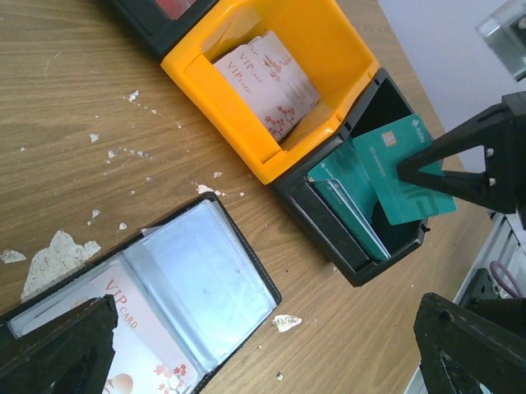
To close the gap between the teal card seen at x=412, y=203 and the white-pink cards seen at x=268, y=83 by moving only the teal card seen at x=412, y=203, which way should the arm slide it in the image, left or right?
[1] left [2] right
1

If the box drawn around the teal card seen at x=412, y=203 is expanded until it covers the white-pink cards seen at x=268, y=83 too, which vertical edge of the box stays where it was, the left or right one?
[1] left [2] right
2

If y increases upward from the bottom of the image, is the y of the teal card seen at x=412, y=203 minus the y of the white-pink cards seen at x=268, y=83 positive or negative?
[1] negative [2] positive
1

